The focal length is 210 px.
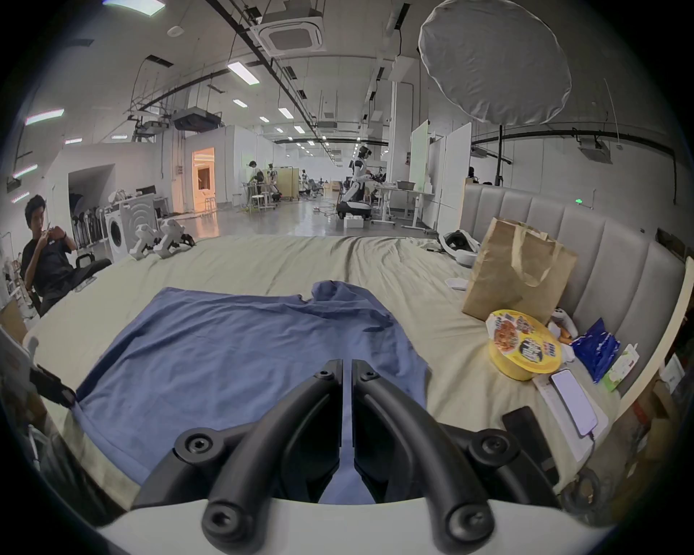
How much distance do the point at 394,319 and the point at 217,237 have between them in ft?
3.442

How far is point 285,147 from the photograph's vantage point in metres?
6.186

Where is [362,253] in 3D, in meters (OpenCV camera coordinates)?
(0.060, -0.098, 0.816)

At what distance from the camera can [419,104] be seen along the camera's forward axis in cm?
432.2

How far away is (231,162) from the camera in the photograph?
17.816 ft

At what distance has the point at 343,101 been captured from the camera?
5553mm

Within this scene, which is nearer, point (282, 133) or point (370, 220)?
point (370, 220)

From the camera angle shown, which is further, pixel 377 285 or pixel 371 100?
pixel 371 100

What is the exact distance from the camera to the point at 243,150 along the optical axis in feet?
18.585

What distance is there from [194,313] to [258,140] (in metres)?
8.024

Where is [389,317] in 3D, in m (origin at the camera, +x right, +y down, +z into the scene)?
(0.091, 0.084, 0.430)

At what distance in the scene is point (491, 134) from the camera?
18.160 feet

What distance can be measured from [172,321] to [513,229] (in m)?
0.766

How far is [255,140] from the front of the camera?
5.957 m

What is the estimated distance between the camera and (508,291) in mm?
367

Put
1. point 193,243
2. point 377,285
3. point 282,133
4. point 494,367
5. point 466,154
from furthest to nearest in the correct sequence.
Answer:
point 282,133 → point 466,154 → point 193,243 → point 377,285 → point 494,367

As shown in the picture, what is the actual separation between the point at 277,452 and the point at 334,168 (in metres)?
7.376

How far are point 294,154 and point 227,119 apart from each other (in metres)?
2.918

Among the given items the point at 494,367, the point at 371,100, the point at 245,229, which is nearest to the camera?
the point at 494,367

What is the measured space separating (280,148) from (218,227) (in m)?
4.252

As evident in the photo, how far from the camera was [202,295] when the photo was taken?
466mm

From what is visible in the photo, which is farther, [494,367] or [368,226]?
[368,226]

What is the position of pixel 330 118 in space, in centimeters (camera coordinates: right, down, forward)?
(-58.0, -577.4, 597.1)
